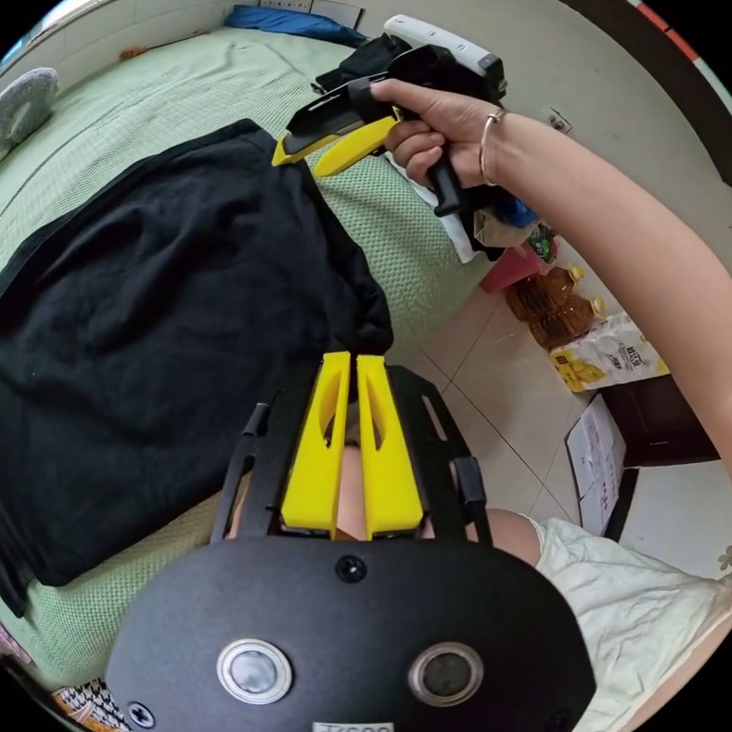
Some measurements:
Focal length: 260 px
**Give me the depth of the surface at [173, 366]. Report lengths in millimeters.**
Roughly 200 mm.

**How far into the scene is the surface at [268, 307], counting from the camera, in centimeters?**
Roughly 24.7 cm.

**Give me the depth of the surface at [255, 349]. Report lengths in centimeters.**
Roughly 23.3 cm.

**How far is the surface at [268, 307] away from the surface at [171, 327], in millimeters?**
Roughly 100 mm.

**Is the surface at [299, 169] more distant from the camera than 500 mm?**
No.

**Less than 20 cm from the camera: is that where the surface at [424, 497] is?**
Yes.

